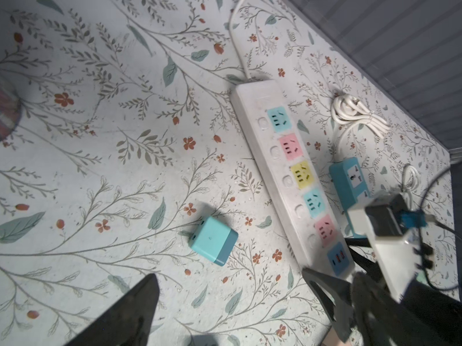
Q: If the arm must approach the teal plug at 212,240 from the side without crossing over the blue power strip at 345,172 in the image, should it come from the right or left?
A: left
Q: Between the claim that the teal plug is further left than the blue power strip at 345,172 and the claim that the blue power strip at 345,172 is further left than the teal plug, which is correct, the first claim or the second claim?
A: the first claim
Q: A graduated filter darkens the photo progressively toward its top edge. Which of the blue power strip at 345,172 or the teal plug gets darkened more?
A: the blue power strip
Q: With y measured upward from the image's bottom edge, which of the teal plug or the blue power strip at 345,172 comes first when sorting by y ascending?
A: the teal plug
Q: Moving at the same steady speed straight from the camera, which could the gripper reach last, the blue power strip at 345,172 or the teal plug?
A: the blue power strip
